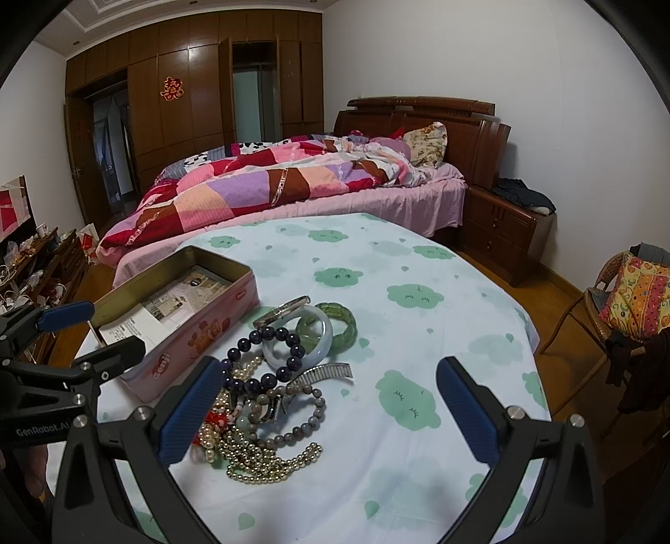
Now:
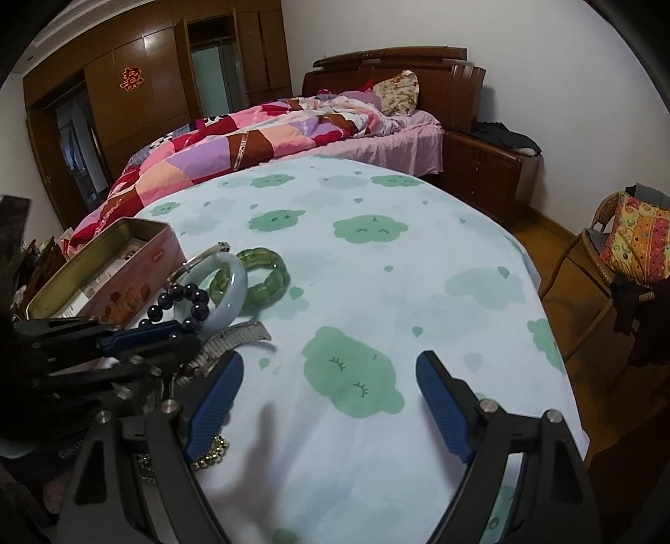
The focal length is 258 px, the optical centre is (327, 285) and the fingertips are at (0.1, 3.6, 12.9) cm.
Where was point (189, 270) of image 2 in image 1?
[283, 318]
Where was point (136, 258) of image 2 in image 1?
[223, 295]
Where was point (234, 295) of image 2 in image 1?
[326, 343]
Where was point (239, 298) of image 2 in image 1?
[327, 346]
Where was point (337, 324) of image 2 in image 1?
[398, 369]
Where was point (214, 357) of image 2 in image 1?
[304, 386]
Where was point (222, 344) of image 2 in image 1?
[312, 377]
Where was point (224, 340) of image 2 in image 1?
[314, 374]
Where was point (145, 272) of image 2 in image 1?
[228, 307]
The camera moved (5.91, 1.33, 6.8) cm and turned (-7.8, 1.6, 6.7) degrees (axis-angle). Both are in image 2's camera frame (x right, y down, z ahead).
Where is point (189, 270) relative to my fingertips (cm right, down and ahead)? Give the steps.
Match in image 1: (283, 318)
Lens distortion: too large to triangulate
Depth by eye ≈ 18.9 cm
Right of the camera ≈ -11.3 cm
Down from the camera ≈ -1.2 cm
Offset = (right, down, depth) − fingertips = (-11.3, -1.2, 18.9) − (0.1, 3.6, 12.9) = (-11.4, -4.8, 6.0) cm
Between the fingers? no
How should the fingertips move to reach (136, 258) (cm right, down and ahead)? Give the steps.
Match in image 1: (223, 295)
Lens distortion: too large to triangulate
Depth by eye ≈ 18.8 cm
Right of the camera ≈ -17.6 cm
Down from the camera ≈ -2.5 cm
Offset = (right, down, depth) − fingertips = (-17.6, -2.5, 18.8) − (0.1, 3.6, 12.9) = (-17.7, -6.1, 5.9) cm
Between the fingers? no
